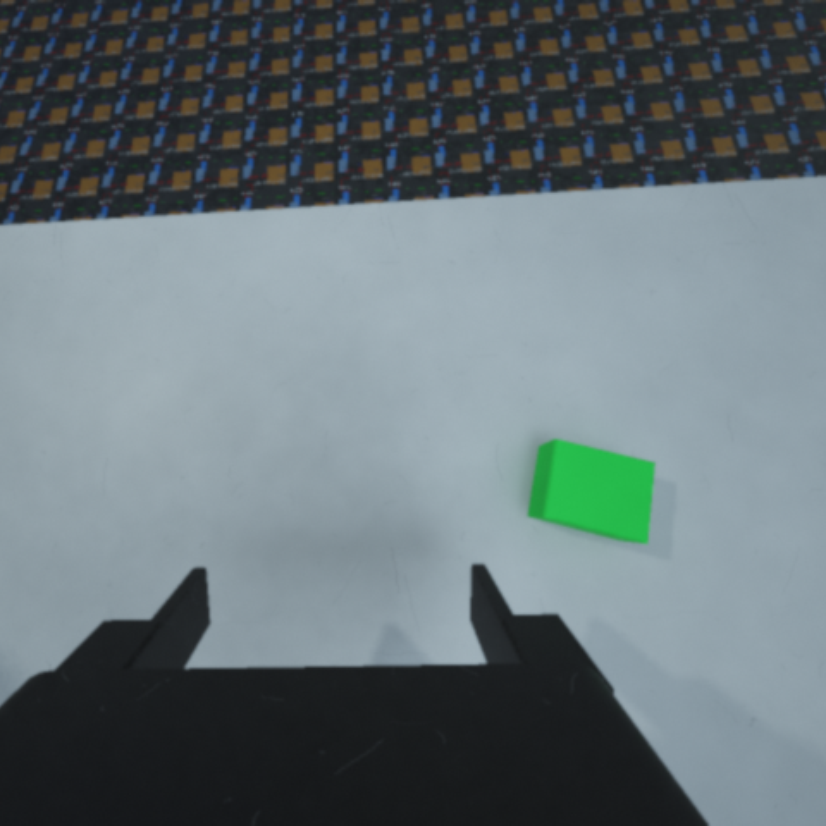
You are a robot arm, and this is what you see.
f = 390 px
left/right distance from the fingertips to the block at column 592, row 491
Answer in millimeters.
Should be 115mm right.
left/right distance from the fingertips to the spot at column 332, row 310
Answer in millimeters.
Should be 11mm left.
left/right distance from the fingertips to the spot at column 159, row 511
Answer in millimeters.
Should be 104mm left.
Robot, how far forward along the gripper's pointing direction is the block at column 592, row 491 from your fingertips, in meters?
0.051m.
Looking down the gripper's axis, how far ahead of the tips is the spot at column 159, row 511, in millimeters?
Around 81mm to go.
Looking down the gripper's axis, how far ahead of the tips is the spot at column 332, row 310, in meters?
0.122m.
